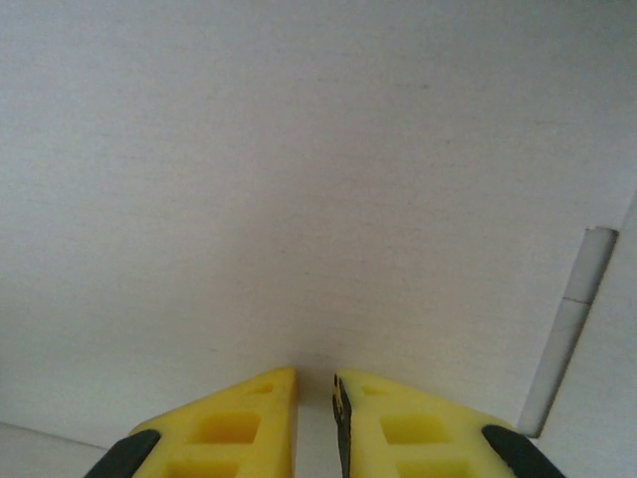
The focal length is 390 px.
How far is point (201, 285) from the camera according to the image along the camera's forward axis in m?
0.090

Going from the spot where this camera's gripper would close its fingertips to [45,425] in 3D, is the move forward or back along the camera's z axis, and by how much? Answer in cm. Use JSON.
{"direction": "forward", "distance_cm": 3.1}

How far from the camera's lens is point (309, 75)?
0.068 meters

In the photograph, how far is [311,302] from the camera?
0.085 metres

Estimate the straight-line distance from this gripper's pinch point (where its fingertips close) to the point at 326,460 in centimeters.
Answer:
2.5

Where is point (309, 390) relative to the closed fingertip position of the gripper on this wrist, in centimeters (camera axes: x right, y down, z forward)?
(-0.3, 0.1, 0.1)

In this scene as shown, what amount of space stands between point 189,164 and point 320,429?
71 mm

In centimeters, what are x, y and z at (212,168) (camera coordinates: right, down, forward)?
(-2.0, -1.4, 7.8)

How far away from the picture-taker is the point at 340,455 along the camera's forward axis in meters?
0.091

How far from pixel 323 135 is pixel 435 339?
48 millimetres

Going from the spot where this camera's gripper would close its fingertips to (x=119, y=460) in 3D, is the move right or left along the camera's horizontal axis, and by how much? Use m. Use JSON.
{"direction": "left", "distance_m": 0.030}

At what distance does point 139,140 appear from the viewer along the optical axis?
7.9 cm

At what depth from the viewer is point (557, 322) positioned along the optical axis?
0.247 feet

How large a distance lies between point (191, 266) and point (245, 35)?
49mm

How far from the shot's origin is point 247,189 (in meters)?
0.078

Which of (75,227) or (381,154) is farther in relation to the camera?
(75,227)

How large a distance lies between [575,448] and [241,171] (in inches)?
3.69

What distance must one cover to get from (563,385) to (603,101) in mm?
56

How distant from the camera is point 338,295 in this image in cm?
8.3

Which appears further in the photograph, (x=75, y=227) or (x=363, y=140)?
(x=75, y=227)

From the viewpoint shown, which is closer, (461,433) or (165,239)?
(461,433)

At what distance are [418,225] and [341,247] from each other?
0.016 m

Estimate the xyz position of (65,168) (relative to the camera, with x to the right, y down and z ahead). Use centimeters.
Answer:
(-5.5, -1.6, 8.5)

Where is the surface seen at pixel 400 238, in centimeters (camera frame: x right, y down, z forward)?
(1.7, 0.0, 7.5)

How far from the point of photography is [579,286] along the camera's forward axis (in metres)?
0.072
